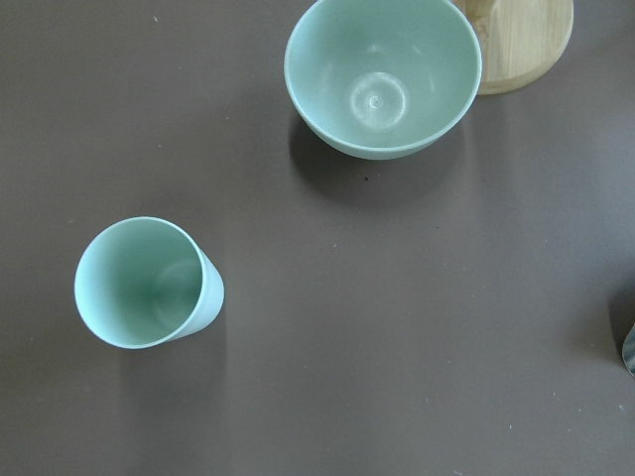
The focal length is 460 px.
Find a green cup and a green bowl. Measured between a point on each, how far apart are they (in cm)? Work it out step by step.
Green cup: at (149, 290), depth: about 33.9 cm
Green bowl: at (382, 73), depth: about 36.4 cm
Difference across the image: about 24.4 cm
Depth difference = 36.4 - 33.9 = 2.5 cm
Distance = sqrt(difference across the image^2 + depth difference^2) = sqrt(24.4^2 + 2.5^2) = 24.5 cm
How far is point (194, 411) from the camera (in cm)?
32.5
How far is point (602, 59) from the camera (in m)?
0.367
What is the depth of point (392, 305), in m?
0.333
